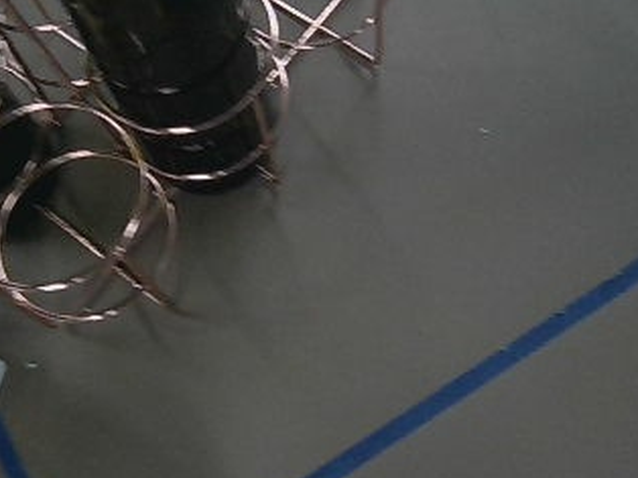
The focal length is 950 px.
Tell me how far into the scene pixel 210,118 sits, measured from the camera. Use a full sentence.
The distance between the lens and pixel 210,118 is 407 mm.
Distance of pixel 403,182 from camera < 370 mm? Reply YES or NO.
NO
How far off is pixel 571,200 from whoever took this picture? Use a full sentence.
From where the picture was taken, pixel 571,200 is about 476 mm away.
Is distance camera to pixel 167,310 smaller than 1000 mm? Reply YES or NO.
YES
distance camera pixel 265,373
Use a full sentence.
Pixel 265,373 has a depth from the camera of 451 mm.
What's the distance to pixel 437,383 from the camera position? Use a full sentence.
In camera coordinates, pixel 437,383 has a depth of 450 mm.
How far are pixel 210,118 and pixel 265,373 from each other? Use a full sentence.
From pixel 210,118 to pixel 265,373 it is 125 mm.
